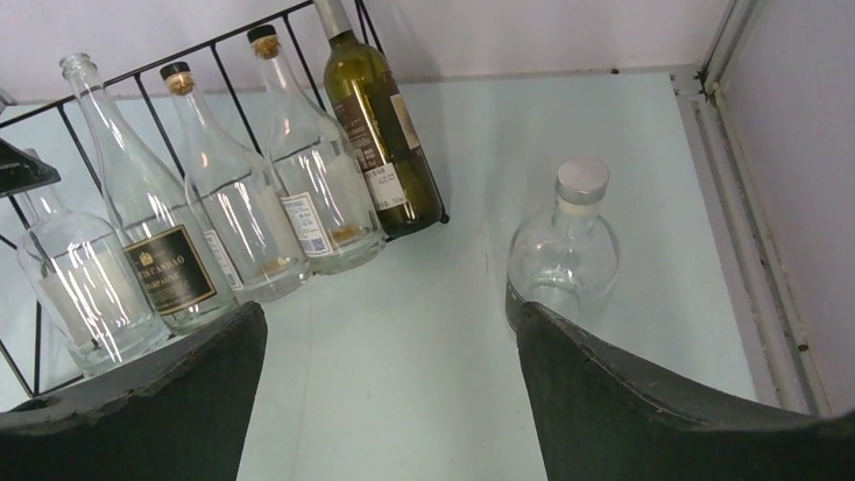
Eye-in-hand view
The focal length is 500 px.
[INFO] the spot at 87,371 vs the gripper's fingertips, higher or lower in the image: lower
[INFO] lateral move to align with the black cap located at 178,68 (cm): left 20.8
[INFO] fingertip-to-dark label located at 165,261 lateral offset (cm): left 22.6
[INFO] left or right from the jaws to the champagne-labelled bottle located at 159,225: left
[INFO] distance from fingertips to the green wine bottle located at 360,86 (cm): 41.9
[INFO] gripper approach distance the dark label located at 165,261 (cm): 22.9
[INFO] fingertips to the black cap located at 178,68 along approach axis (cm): 36.9
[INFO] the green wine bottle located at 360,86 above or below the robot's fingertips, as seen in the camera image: above
